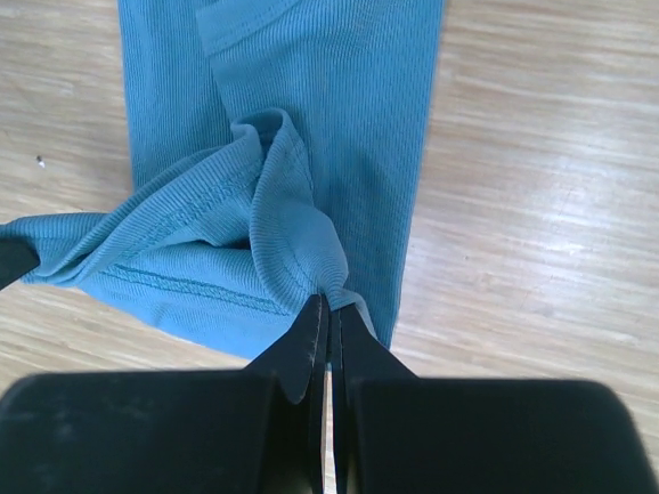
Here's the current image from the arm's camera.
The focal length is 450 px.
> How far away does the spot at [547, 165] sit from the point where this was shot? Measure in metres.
0.207 m
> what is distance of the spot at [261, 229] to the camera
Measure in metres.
0.171 m
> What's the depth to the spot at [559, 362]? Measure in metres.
0.239 m
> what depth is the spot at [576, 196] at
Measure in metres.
0.208 m
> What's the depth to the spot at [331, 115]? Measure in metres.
0.220 m
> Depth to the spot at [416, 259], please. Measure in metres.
0.240 m
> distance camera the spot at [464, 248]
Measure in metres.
0.231 m
